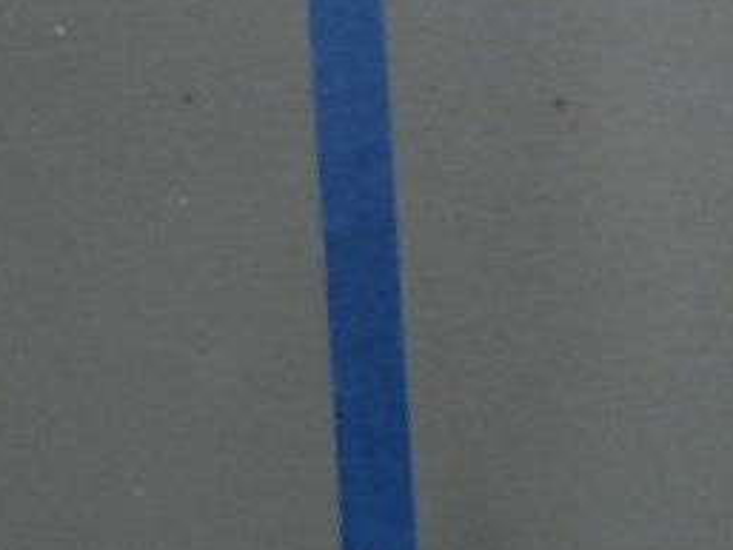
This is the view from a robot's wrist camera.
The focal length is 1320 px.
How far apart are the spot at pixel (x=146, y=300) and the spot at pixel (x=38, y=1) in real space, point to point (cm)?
approximately 4.2 cm
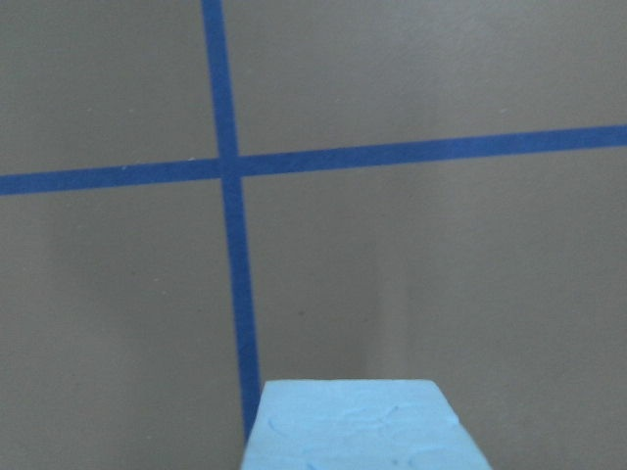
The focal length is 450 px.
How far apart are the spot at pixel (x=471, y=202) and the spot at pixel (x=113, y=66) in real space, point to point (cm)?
approximately 18.3 cm
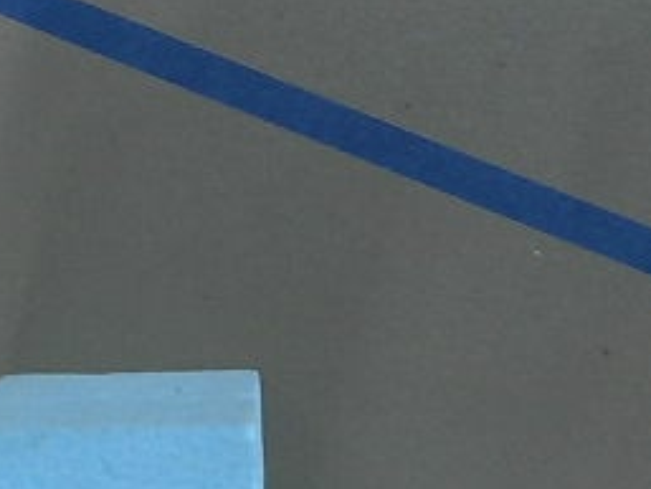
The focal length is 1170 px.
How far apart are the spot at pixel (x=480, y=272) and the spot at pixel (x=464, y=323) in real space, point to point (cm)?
approximately 1.2 cm
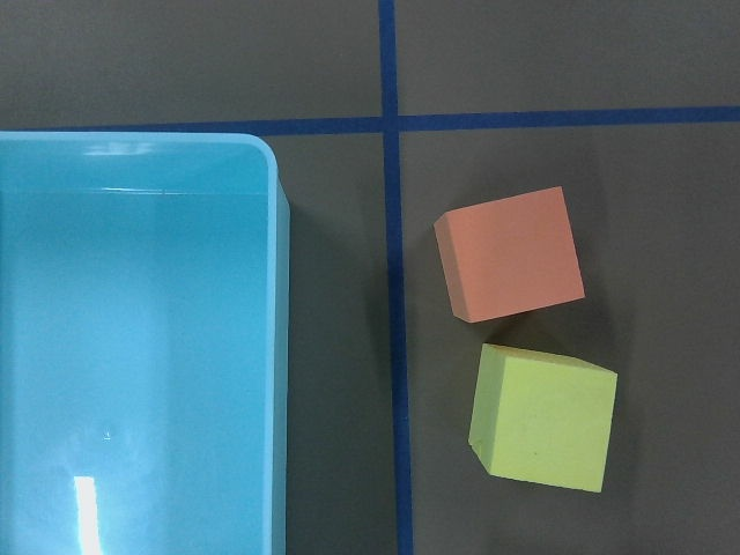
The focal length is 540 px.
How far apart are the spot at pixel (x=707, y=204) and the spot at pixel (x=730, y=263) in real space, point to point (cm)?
approximately 4.0 cm
